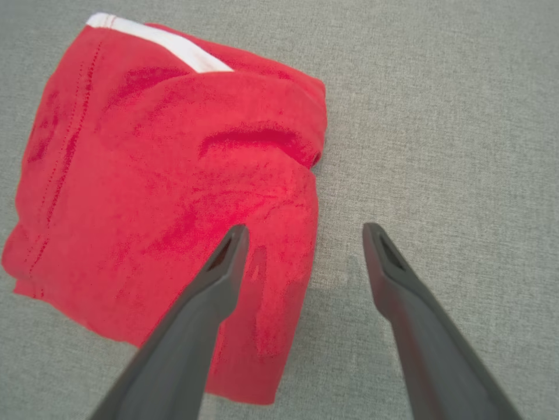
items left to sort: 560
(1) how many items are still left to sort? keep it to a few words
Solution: 560 items left
(2) Depth estimate for the folded red cloth garment located at (165, 174), please.
Solution: ~0.143 meters
(3) Between the spot at pixel (38, 210) and the spot at pixel (492, 195), what's closest to the camera?
Solution: the spot at pixel (38, 210)
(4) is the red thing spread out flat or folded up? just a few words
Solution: folded up, a bit loosely
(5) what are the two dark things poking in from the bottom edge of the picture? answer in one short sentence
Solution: they're the fingers of the gripper.
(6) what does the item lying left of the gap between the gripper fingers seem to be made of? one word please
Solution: fabric
